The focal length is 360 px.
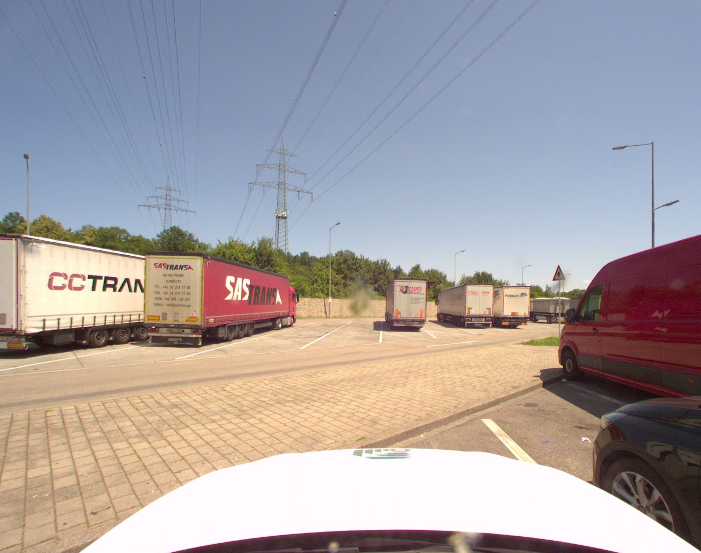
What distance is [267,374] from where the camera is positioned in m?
8.80

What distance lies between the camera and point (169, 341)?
15.7 metres

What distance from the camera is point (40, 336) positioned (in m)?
13.4

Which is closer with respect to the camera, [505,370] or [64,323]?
[505,370]

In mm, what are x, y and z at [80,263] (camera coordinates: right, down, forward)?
(-10209, -405, 14555)

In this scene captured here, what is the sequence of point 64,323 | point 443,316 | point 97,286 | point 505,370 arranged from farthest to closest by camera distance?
1. point 443,316
2. point 97,286
3. point 64,323
4. point 505,370

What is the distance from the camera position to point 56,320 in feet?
44.1

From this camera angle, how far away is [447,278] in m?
73.4

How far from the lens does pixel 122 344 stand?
1664 cm

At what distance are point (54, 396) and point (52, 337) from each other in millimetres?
8324

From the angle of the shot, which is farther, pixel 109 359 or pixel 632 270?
pixel 109 359

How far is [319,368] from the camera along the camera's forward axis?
9.45m

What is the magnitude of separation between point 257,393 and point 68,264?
39.0ft

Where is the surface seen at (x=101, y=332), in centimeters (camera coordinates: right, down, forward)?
(-1031, 237, 1554)

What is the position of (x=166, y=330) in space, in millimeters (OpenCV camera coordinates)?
(-7874, 2377, 15878)

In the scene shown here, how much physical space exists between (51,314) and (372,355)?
37.0 ft

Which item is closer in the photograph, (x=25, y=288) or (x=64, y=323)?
(x=25, y=288)

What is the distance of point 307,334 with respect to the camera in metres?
23.1

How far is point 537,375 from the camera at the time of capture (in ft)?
25.1

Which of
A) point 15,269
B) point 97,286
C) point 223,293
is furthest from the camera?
point 223,293

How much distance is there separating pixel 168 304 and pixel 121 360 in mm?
3650

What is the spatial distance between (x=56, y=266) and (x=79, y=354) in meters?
3.18

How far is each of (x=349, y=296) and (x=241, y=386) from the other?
48.1m
